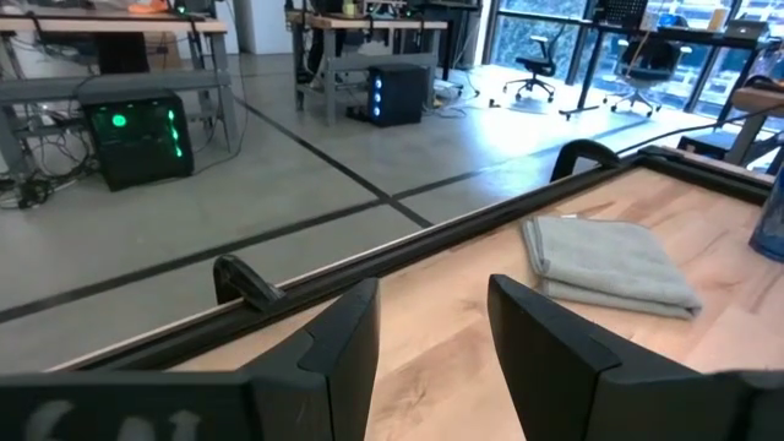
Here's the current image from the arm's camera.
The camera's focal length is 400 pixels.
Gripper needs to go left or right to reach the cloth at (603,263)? Right.
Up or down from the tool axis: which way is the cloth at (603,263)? Go down.
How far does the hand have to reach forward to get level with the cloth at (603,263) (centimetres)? Estimated 27.4 cm.
